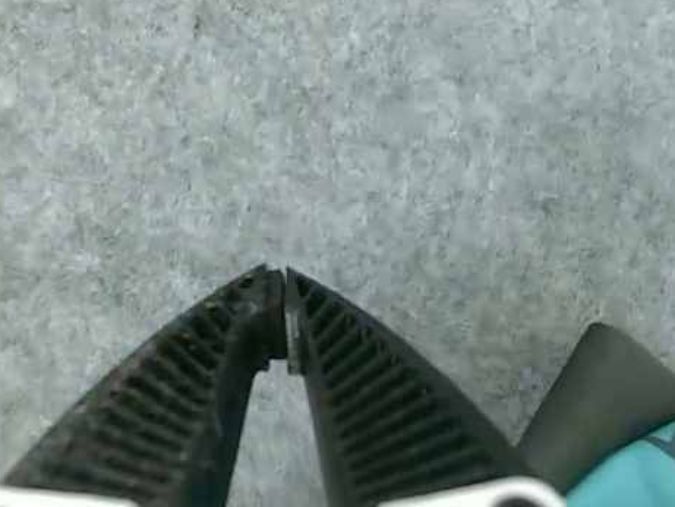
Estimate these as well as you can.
Operator: Point (454, 12) — depth, in centimeters? Reply in plain English.
Robot: Along the camera's viewing axis, point (454, 12) is 22.3 cm out.
Operator: Say the depth of point (513, 367). Report lengths in centimeters. Reply in plain English.
Robot: Point (513, 367) is at a depth of 22.8 cm.
Operator: More than 10 cm between the camera and point (628, 312)? Reply YES or NO.
Robot: YES
Operator: What's the distance to point (98, 433) from the camera position, in centimeters? Reply in plain English.
Robot: In this image, the depth of point (98, 433) is roughly 9.1 cm.
Operator: Say the depth of point (274, 440). Report lengths in centimeters. Reply in plain English.
Robot: Point (274, 440) has a depth from the camera of 20.8 cm.
Operator: Please compute the straight-line distance between point (628, 312) and point (454, 12). Report lengths in centimeters. Reply in plain English.
Robot: Between point (628, 312) and point (454, 12), the distance is 12.0 cm.
Operator: Find the depth of point (8, 424). Report lengths in centimeters. Reply in plain English.
Robot: The range from the camera to point (8, 424) is 19.0 cm.
Operator: Does the gap between the lens and point (624, 205) exceed 10 cm? Reply YES or NO.
Robot: YES
